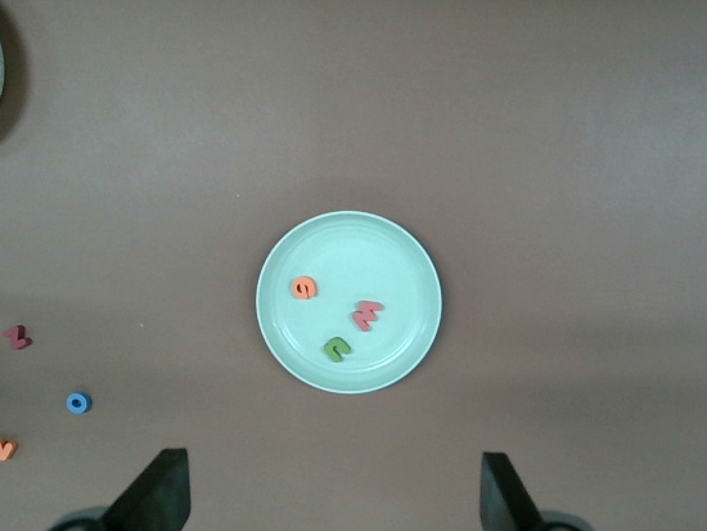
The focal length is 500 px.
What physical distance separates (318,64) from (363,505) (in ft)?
1.650

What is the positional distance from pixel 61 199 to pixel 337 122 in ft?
1.058

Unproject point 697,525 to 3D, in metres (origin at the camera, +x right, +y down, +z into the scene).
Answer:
(0.403, 0.304, 0.553)

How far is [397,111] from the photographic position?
528 mm

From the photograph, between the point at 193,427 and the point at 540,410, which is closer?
the point at 540,410

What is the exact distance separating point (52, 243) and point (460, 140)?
471 mm

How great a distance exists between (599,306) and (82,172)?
590 millimetres

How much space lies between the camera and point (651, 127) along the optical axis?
1.672 ft

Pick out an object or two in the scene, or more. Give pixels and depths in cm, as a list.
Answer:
- green plate (395, 255): 53.9 cm

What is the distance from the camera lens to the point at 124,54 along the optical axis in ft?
1.785

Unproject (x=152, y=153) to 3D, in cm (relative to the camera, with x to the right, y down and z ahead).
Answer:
(-21.9, -12.2, 55.4)

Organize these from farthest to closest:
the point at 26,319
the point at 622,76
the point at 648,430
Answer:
the point at 26,319
the point at 648,430
the point at 622,76

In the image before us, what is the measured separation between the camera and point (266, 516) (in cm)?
59.5

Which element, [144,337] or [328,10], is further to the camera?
[144,337]

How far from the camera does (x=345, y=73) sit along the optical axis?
1.732 ft

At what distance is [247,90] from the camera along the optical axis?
0.538m

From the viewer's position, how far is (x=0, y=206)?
57.5 cm

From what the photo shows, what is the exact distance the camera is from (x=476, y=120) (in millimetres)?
523
